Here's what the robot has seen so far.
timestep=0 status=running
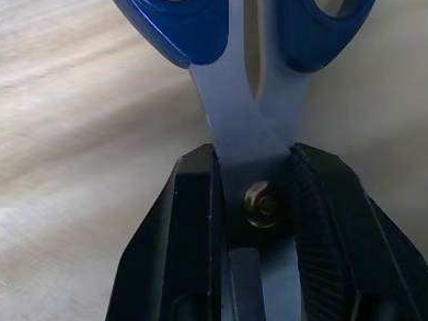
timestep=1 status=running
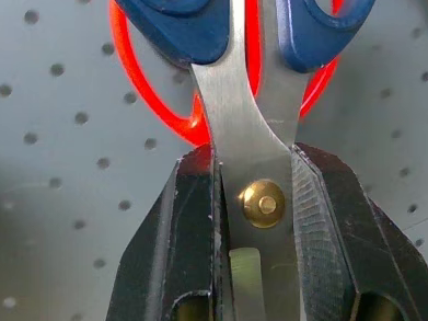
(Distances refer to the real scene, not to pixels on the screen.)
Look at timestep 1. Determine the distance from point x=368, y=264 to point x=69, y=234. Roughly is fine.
Around 9 inches.
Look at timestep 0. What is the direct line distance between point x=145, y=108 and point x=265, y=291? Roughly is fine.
Around 2 inches.
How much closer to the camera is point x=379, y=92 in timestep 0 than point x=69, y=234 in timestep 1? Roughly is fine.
6 inches.
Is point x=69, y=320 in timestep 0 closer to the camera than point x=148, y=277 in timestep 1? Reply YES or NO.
NO.
